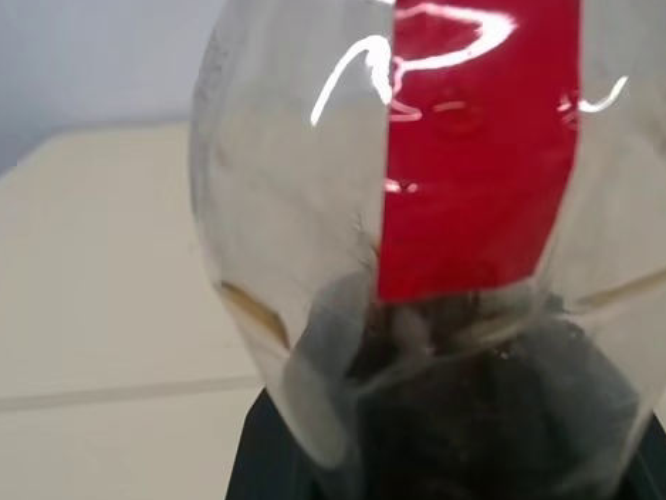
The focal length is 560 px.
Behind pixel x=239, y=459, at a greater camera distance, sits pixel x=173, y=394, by 16.3 centimetres.
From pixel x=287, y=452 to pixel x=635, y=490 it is 4.0 centimetres.
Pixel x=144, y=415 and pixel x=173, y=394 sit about 1.3 centimetres from each other.
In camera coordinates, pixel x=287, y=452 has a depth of 6.5 centimetres.
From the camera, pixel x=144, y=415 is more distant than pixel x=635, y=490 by 16.3 centimetres.
